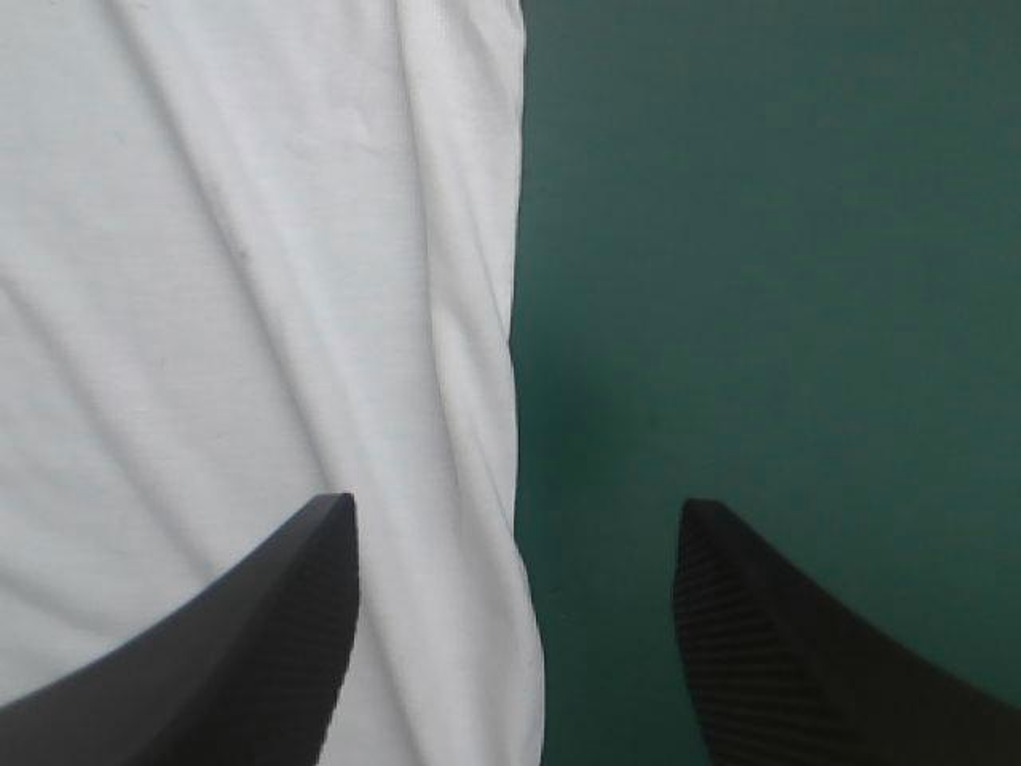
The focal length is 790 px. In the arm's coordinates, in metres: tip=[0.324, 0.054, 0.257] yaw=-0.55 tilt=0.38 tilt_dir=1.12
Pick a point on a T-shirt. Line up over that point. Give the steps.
T-shirt: pixel (241, 288)
Spot straight below the gripper: (528, 440)
Offset right in the image ≈ -0.109 m
Offset up in the image ≈ 0.055 m
Image right, in the arm's axes = (cos(yaw), sin(yaw)) = (cos(-0.55), sin(-0.55)) = (0.853, -0.523)
Image up, in the arm's axes = (-sin(yaw), cos(yaw)) = (0.523, 0.853)
Move = offset right * image right + offset up * image up = -0.109 * (0.853, -0.523) + 0.055 * (0.523, 0.853) = (-0.064, 0.104) m
Goal = tip + move = (0.324, 0.054) + (-0.064, 0.104) = (0.260, 0.158) m
Length of the move = sqrt((-0.064)^2 + 0.104^2) = 0.122 m
Lined up already (within 0.02 m)? 0.122 >= 0.02, so no
